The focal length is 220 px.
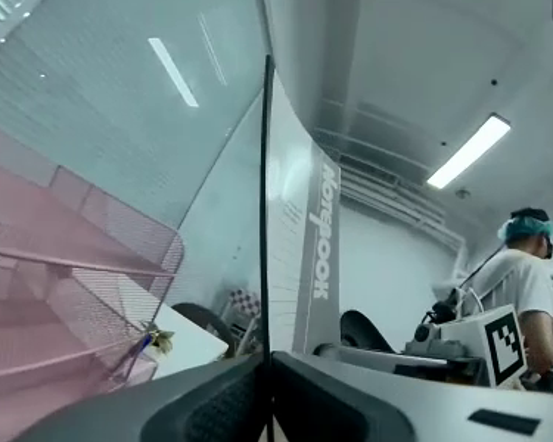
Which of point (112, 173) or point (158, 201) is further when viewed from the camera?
point (158, 201)

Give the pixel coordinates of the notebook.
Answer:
(298, 242)

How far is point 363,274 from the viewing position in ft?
10.684

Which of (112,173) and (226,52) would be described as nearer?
(112,173)

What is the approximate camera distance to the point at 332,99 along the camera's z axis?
2.752 metres

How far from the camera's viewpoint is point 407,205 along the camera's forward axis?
3077 millimetres

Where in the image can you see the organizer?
[11,301]

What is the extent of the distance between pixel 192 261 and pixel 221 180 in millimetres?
605

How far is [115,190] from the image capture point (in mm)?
736

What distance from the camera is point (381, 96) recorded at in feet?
7.623

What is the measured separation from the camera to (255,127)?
1.619 m

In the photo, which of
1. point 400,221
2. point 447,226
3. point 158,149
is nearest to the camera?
point 158,149

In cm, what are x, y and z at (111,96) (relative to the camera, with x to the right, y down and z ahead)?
(-52.9, -42.1, 57.5)

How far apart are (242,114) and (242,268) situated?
1.849m

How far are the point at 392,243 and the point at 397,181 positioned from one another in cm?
104.7

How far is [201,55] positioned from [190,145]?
16.81 inches

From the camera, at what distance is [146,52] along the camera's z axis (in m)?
0.616

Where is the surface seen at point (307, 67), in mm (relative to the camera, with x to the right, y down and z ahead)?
(311, -1501, 1953)

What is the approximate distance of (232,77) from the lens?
1.121m
